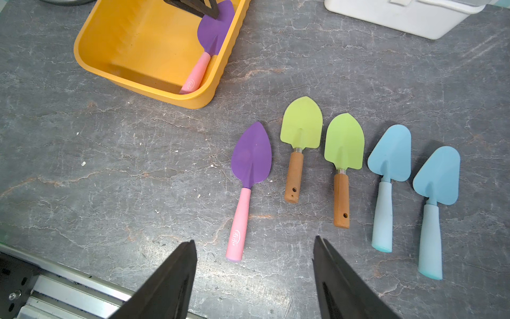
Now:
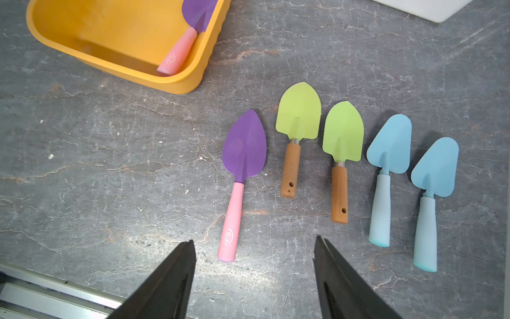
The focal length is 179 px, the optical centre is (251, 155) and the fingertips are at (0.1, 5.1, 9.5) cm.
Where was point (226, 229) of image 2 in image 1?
[234, 230]
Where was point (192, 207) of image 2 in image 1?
[203, 210]
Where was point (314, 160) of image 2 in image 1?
[316, 168]
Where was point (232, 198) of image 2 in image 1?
[240, 203]
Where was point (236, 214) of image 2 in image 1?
[243, 217]
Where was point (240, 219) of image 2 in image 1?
[247, 222]
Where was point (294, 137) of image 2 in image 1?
[297, 146]
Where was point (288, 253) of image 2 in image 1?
[293, 257]
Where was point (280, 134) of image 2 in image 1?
[284, 143]
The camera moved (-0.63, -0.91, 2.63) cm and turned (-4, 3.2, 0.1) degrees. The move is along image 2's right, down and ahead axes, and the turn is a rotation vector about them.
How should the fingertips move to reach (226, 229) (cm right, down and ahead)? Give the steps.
Match in image 1: (234, 230)
Lens distortion: small
Corrected for the turn = (234, 230) rotated by (4, -3.2, -0.1) degrees = (225, 216)
Shift in y = 216 - 229 = -13 px
Pixels from centre = 216 - 155 = 61 px
Depth = (focal length * move down - pixels from centre * move ahead) / shift = (179 * (-0.91) - 61 * 2.63) / (-13) = (-162.89 - 160.43) / (-13) = -323.32 / (-13) = 24.9 cm
Right of the camera ~ -3.4 cm
Down from the camera ~ 9.6 cm
Offset = (right, down, depth) - fingertips = (-3.4, 9.6, 24.9) - (0.1, 5.1, 9.5) = (-3.5, 4.5, 15.4) cm
Between the fingers? no
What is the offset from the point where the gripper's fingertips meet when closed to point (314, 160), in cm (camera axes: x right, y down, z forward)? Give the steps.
Match in image 1: (316, 168)
Lens distortion: small
Corrected for the turn = (316, 168) rotated by (4, -3.2, -0.1) degrees = (305, 155)
Shift in x = 305 - 314 = -9 px, too small to triangulate
Depth ~ 30.8 cm
Right of the camera = (x - centre x) * depth / focal length = (314 - 251) * 30.8 / 179 = 10.8 cm
Down from the camera = (y - centre y) * depth / focal length = (160 - 155) * 30.8 / 179 = 0.9 cm
Offset = (right, down, depth) - fingertips = (10.8, 0.9, 30.8) - (0.1, 5.1, 9.5) = (10.7, -4.2, 21.3) cm
Between the fingers? no
